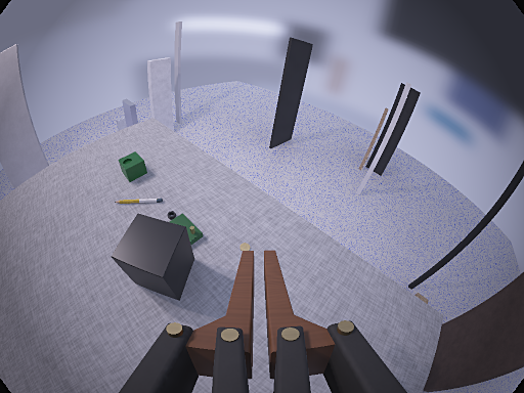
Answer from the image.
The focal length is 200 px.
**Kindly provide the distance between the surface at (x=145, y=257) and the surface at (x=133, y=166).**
Approximately 308 millimetres.

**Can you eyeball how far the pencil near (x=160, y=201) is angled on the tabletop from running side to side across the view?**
Approximately 11 degrees.

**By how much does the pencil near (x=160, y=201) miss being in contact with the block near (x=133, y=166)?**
Approximately 69 millimetres.

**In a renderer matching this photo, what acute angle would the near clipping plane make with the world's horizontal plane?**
Approximately 47 degrees.

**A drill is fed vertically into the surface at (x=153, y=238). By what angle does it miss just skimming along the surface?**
Approximately 90 degrees.

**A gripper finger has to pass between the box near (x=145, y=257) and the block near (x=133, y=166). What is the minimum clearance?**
Approximately 217 millimetres.

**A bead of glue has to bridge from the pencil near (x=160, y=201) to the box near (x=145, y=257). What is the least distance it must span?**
Approximately 112 millimetres.

